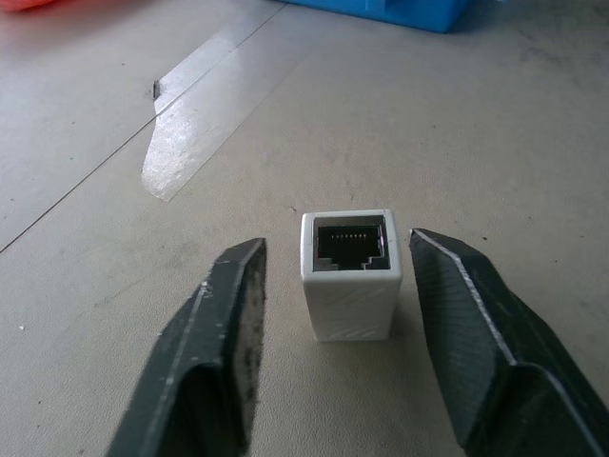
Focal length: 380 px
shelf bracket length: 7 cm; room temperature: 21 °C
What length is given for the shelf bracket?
7 cm
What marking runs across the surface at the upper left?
A thin, dark straight line
depth check: pixel 478,85 vs the white coupler seen at 348,274, which is farther
Use a full sentence.
Seen from the camera, of pixel 478,85 and the white coupler seen at 348,274 the further one is pixel 478,85.
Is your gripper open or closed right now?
My gripper is open.
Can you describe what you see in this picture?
Two dark gripper fingers are positioned on either side of a small white block with a network-style socket in its top, standing on a grey surface with some clear tape and a blue object in the background.
